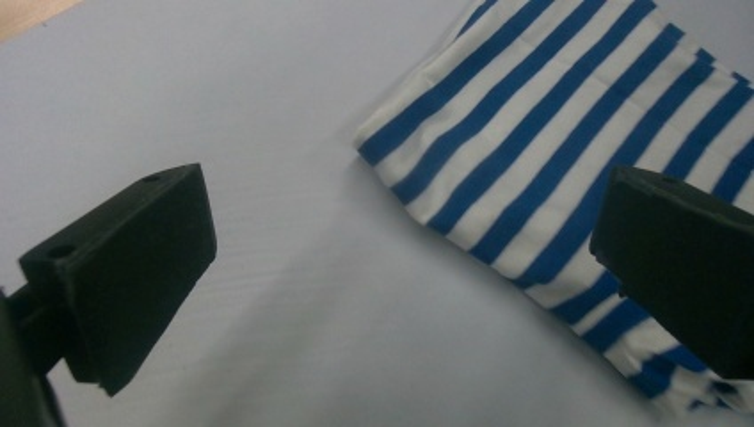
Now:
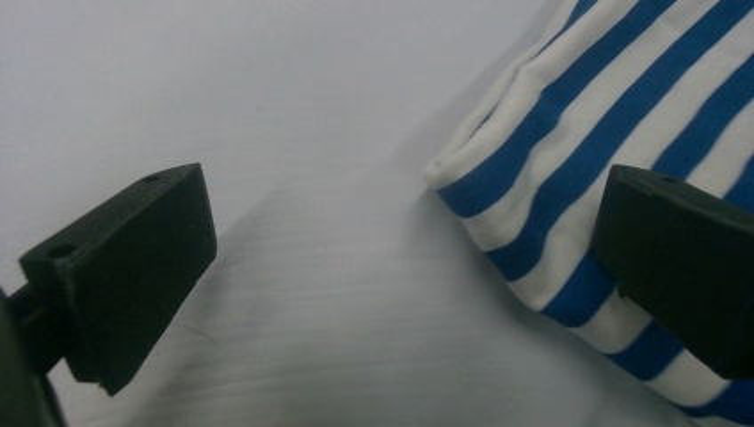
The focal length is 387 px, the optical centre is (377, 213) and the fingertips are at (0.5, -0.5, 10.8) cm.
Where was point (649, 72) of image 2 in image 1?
[510, 74]
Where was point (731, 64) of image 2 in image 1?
[563, 69]
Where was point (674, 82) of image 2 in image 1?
[526, 81]
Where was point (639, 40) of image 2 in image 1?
[504, 52]
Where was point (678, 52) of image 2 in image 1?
[531, 61]
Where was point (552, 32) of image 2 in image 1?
[444, 47]
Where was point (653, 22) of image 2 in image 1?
[514, 40]
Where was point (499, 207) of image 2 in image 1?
[394, 156]
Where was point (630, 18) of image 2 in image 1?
[496, 38]
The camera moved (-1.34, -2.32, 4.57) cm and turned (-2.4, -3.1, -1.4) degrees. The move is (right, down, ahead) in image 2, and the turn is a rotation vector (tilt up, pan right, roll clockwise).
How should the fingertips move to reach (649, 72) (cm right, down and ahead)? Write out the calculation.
In image 1: (510, 74)
Lens distortion: small
Without the rotation = (510, 74) rotated by (2.4, 3.1, 1.4) degrees = (540, 56)
Shift in x = 540 − 649 = -109 px
Pixels from centre = 540 − 377 = 163 px
Depth = (focal length × move right − pixels from centre × move ahead) / shift = (387 × (-1.34) − 163 × 4.57) / (-109) = (-518.58 − 744.91) / (-109) = -1263.49 / (-109) = 11.6 cm
Right of the camera ≈ 8.3 cm
Down from the camera ≈ -4.3 cm
From the fingertips = (right, down, depth) − fingertips = (8.3, -4.3, 11.6) − (0.5, -0.5, 10.8) = (7.8, -3.8, 0.8) cm
Between the fingers? no
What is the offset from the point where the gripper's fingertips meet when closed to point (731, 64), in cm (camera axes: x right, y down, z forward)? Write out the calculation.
In image 1: (563, 69)
Lens distortion: small
Without the rotation = (563, 69) rotated by (2.4, 3.1, 1.4) degrees = (597, 51)
Shift in x = 597 − 731 = -134 px
Pixels from centre = 597 − 377 = 220 px
Depth = (focal length × move right − pixels from centre × move ahead) / shift = (387 × (-1.34) − 220 × 4.57) / (-134) = (-518.58 − 1005.4) / (-134) = -1523.98 / (-134) = 11.4 cm
Right of the camera = (x − centre x) × depth / focal length = (731 − 377) × 11.4 / 387 = 10.4 cm
Down from the camera = (y − centre y) × depth / focal length = (64 − 213) × 11.4 / 387 = -4.4 cm
From the fingertips = (right, down, depth) − fingertips = (10.4, -4.4, 11.4) − (0.5, -0.5, 10.8) = (9.9, -3.9, 0.6) cm
Between the fingers? no
